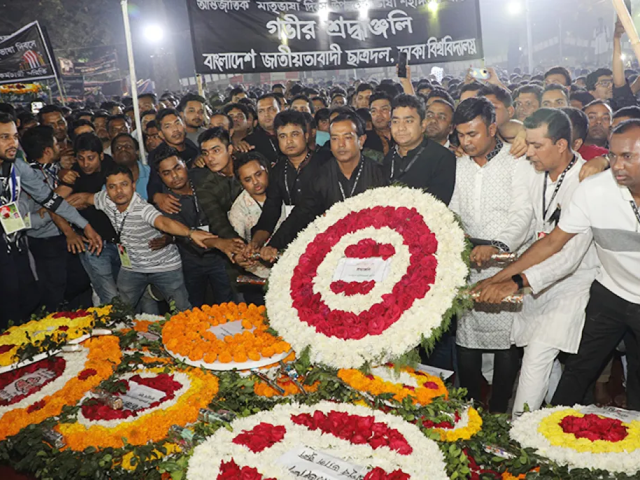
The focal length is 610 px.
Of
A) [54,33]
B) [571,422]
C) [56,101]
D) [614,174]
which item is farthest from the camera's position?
[54,33]

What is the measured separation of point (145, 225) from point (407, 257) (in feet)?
10.0

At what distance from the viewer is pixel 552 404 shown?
4500 mm

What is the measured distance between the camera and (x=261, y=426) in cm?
322

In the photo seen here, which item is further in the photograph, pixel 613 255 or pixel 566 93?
pixel 566 93

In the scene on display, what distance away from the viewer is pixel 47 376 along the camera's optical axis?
427 cm

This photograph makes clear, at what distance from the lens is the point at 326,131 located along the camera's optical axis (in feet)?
27.1

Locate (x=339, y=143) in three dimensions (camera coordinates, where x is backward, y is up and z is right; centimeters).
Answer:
(-491, 78, 16)

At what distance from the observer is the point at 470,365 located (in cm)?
502

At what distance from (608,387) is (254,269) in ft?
11.4

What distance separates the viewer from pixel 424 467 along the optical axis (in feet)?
9.16

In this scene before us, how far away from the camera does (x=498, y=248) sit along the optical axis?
4335 mm

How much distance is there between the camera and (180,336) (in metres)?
4.35

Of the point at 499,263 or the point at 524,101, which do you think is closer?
the point at 499,263

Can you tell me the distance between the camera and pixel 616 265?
13.1 feet

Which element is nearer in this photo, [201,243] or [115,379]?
[115,379]

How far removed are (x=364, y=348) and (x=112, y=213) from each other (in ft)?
11.6

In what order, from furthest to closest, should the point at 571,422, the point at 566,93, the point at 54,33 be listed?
1. the point at 54,33
2. the point at 566,93
3. the point at 571,422

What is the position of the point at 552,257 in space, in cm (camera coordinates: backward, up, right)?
(-415, -12, 162)

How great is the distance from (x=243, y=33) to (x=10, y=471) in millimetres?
6558

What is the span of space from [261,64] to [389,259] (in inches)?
219

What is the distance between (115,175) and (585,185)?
13.7ft

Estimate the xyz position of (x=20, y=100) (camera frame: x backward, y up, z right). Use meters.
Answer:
(-25.77, 5.81, -12.44)
